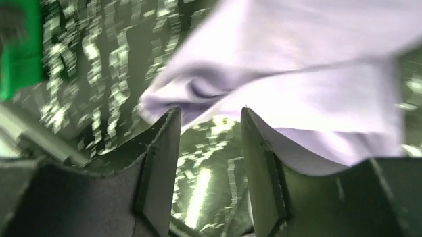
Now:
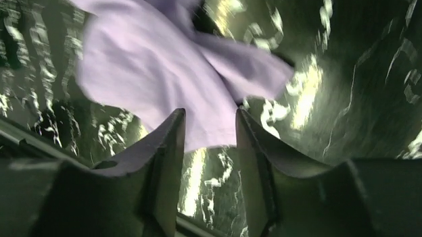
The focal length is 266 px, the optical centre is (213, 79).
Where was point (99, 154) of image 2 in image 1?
hidden
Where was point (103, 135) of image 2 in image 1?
hidden
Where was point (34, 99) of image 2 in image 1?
[96, 117]
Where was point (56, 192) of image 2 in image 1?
on the gripper
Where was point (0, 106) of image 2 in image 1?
[52, 121]
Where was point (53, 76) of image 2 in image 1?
[125, 97]
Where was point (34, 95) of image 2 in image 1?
[97, 113]
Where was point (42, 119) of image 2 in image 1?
[100, 139]
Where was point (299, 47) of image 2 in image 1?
out of view
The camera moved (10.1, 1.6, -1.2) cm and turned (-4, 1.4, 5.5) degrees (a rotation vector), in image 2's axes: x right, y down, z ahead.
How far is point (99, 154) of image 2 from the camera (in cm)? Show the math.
In image 1: hidden, so can't triangulate
Depth by eye ~ 39.8 cm
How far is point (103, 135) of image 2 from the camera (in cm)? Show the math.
In image 1: hidden, so can't triangulate
Depth by eye ~ 37.8 cm
